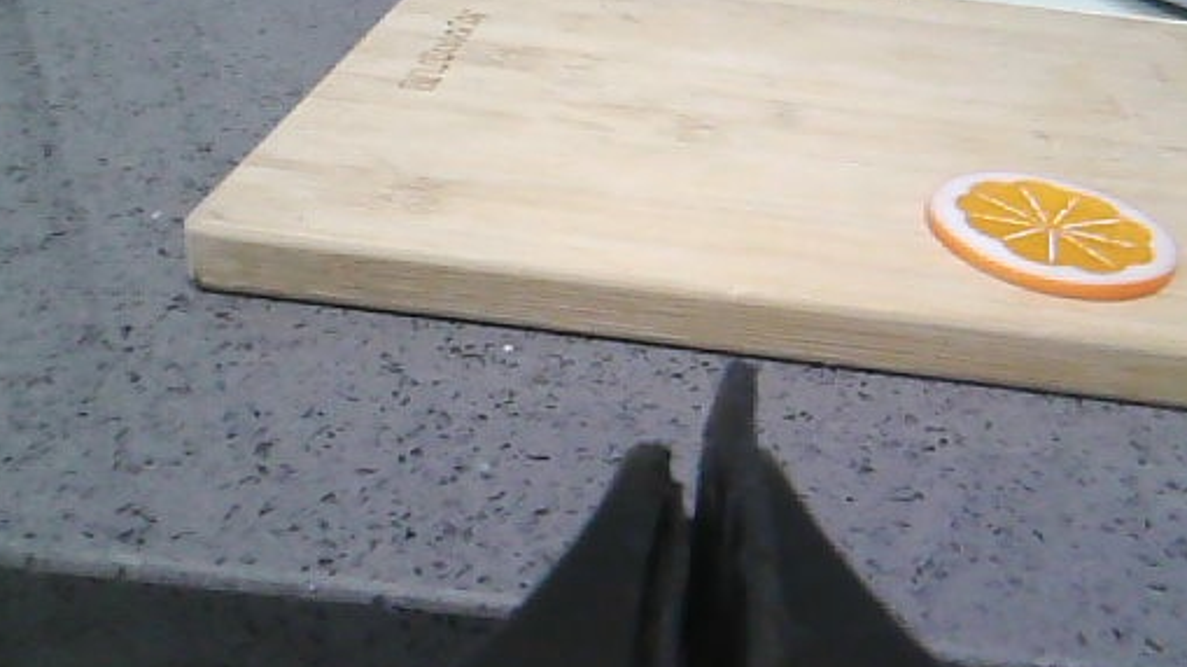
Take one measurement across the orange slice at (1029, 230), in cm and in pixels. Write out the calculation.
Physical span ≈ 5.7 cm
Opposite edges: (928, 205), (1174, 267)
Span in the image = √((1174 - 928)² + (267 - 205)²) = 254 px
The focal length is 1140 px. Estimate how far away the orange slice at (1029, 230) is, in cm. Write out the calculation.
Depth = focal length × physical span / span in the image = 1140 × 5.7 / 254 = 25.6 cm
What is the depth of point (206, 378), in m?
0.225
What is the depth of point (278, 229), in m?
0.245
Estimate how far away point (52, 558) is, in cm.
18.2
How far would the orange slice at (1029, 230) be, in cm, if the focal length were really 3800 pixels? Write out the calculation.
Depth = focal length × physical span / span in the image = 3800 × 5.7 / 254 = 85.3 cm
